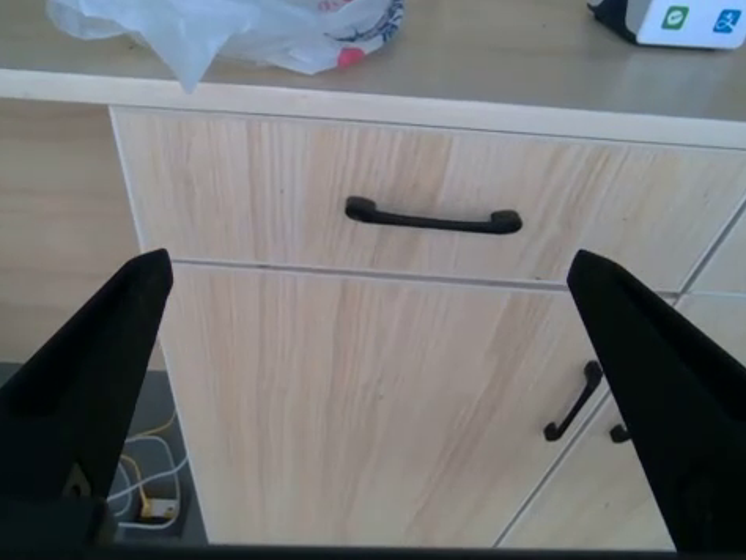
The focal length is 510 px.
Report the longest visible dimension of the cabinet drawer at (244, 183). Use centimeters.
Roughly 42.2 centimetres.
